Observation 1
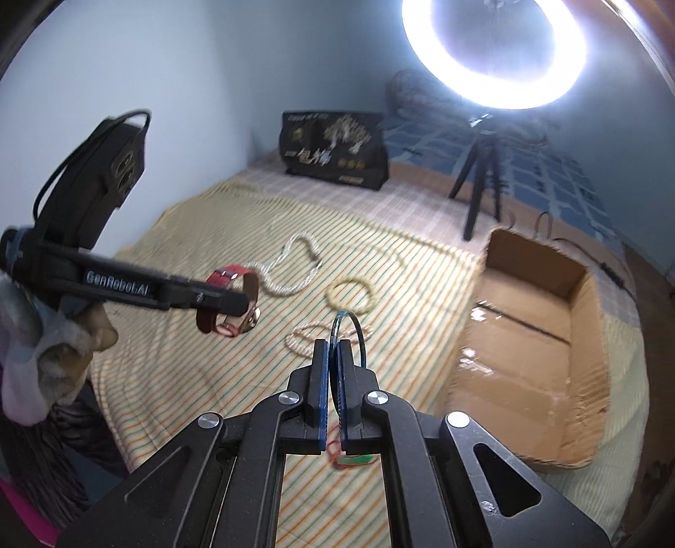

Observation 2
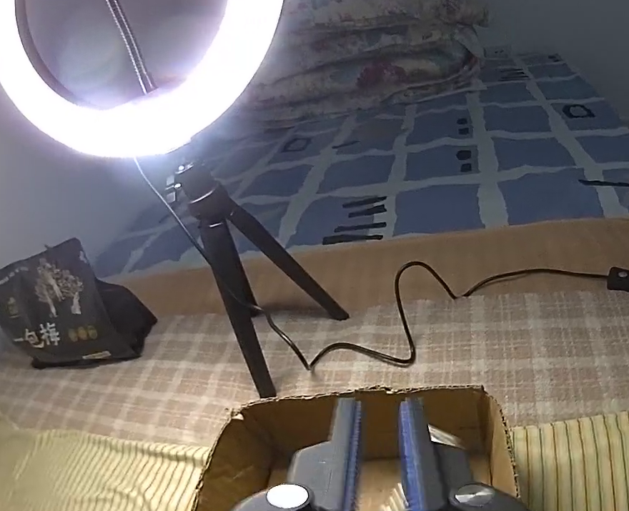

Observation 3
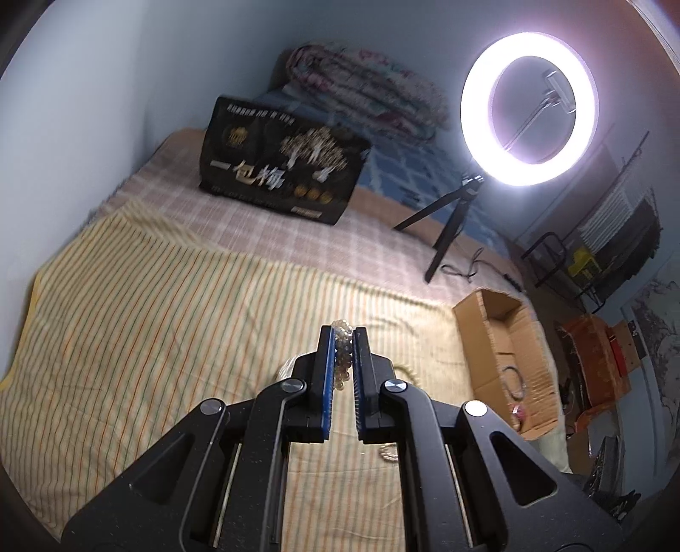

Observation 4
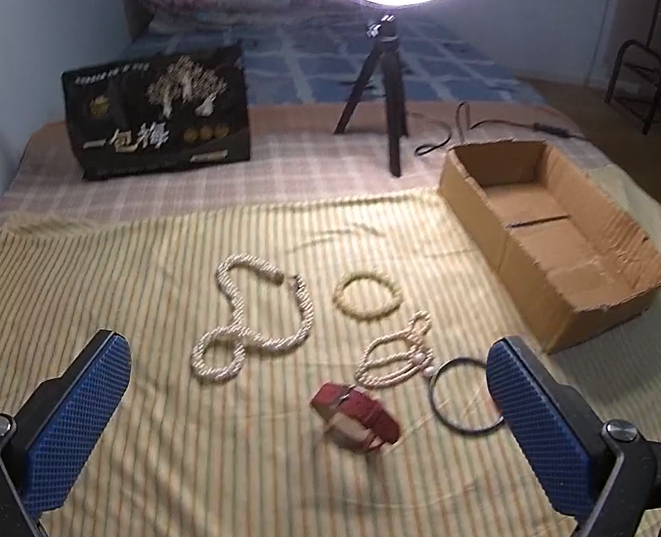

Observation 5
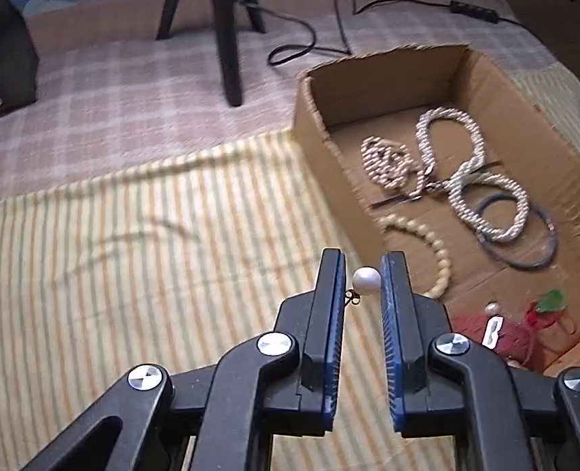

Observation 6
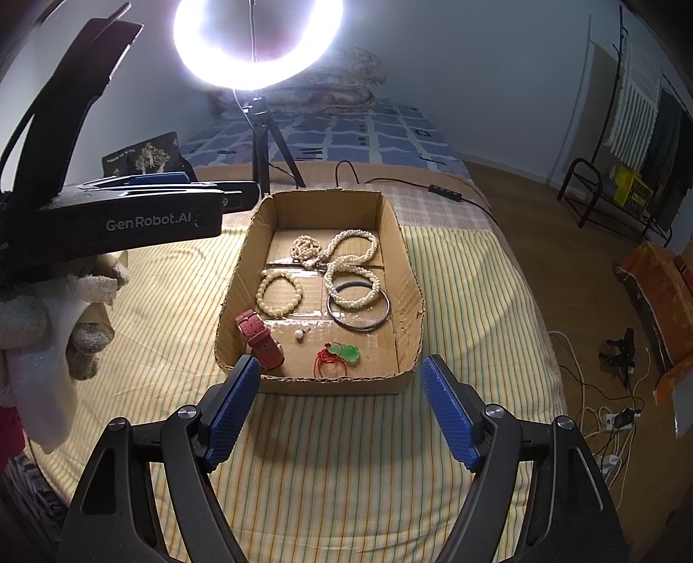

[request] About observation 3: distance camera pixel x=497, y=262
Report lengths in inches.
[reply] 25.7 in.
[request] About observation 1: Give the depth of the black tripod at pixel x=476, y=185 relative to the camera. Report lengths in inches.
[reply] 13.4 in.
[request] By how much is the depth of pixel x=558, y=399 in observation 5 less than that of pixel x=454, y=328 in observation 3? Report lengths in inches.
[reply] 12.9 in.
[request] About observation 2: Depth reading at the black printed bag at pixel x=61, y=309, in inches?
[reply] 18.5 in.
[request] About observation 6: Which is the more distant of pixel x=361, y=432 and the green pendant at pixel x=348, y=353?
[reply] The green pendant at pixel x=348, y=353.
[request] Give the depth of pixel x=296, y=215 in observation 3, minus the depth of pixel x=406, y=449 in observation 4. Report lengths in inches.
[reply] 4.4 in.
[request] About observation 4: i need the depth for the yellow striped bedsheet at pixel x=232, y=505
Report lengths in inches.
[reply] 10.0 in.
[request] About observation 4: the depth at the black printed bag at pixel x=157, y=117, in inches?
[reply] 18.7 in.
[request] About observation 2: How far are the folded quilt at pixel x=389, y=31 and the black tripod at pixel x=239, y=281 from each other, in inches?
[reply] 30.6 in.
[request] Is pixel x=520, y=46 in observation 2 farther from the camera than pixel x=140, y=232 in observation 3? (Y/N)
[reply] Y.
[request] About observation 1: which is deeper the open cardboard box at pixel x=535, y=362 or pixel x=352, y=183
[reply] Pixel x=352, y=183.
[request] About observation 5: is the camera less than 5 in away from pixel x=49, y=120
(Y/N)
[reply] N.
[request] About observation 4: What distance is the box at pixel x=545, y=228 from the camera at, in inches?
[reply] 18.5 in.
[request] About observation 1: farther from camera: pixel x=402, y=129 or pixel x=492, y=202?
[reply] Pixel x=402, y=129.
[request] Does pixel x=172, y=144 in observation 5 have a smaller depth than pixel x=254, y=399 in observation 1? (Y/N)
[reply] N.
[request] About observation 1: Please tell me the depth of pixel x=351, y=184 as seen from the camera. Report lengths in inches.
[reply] 19.4 in.
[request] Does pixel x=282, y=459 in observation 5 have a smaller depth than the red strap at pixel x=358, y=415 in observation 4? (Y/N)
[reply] Y.
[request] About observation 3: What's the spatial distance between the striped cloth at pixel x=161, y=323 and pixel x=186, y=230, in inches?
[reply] 5.1 in.
